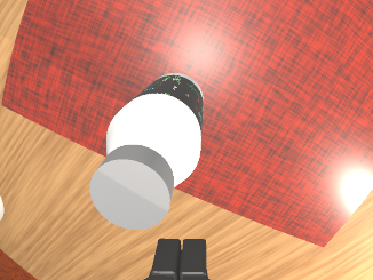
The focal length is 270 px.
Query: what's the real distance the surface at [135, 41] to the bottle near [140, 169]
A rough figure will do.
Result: That's roughly 16 cm.
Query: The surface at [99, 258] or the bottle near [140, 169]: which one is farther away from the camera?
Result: The surface at [99, 258], it's more distant.
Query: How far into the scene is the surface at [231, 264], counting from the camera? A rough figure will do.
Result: About 30 cm.
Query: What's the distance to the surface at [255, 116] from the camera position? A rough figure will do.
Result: About 23 cm from the camera.
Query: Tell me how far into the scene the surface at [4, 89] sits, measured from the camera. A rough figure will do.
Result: It's about 24 cm away.
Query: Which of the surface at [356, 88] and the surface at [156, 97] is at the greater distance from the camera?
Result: The surface at [356, 88], by depth.
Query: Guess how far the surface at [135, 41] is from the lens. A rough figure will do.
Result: The surface at [135, 41] sits about 22 cm away.
